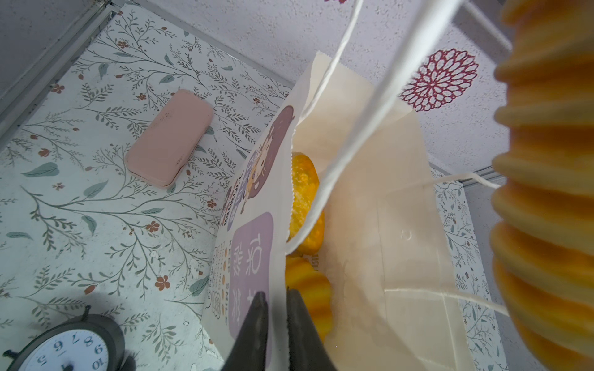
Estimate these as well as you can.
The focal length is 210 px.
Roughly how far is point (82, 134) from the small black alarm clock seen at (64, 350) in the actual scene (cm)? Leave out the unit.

25.8

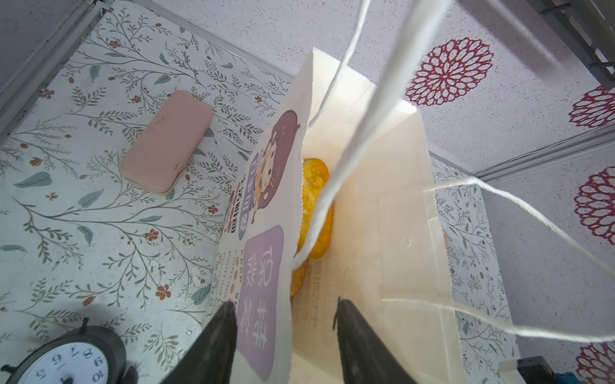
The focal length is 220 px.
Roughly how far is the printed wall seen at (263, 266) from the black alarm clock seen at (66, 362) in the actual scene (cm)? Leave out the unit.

26.6

